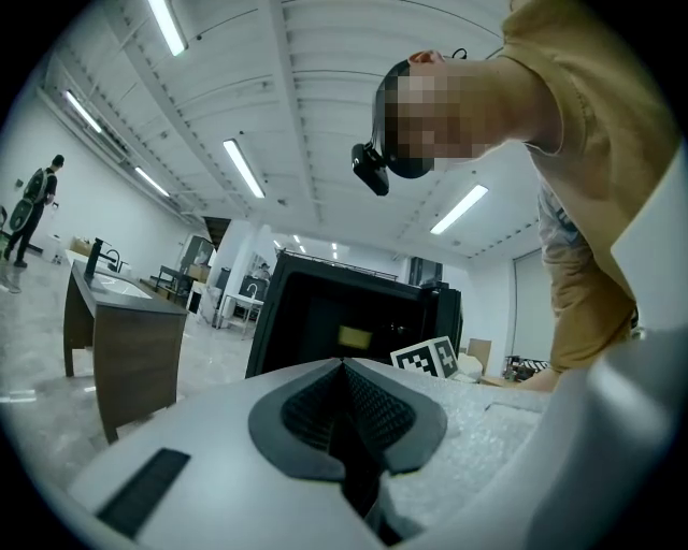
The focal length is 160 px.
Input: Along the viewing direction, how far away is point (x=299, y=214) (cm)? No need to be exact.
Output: About 357cm.
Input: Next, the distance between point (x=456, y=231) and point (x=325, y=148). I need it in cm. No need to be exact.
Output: I get 291cm.
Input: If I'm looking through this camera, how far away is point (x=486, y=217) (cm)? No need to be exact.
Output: Around 223cm.
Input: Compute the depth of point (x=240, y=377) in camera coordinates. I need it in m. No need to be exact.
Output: The depth is 1.66m.
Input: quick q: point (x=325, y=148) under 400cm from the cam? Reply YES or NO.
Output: YES
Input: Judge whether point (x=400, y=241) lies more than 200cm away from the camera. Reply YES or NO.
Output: YES
